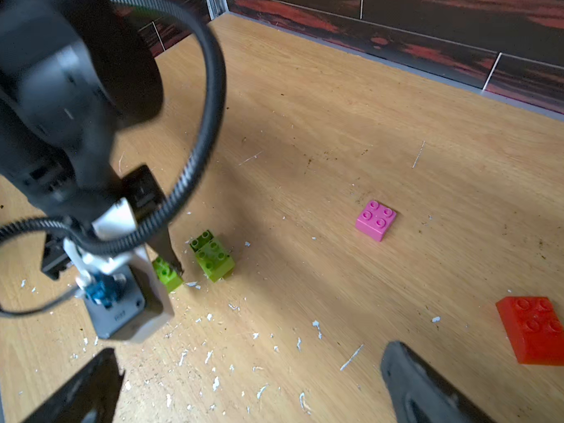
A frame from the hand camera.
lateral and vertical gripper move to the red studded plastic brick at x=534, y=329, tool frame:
23.5 cm to the right, 9.9 cm down.
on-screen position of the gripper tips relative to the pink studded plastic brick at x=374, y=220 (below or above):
Below.
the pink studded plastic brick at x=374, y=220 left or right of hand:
Right.
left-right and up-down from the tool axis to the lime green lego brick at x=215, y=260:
3.5 cm to the left, 10.7 cm down.
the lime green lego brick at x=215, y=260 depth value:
31.4 cm.
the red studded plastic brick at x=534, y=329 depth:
22.5 cm.
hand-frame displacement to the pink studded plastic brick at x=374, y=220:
14.4 cm to the right, 6.8 cm down, 20.8 cm forward.
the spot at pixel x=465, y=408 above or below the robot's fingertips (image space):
Below.
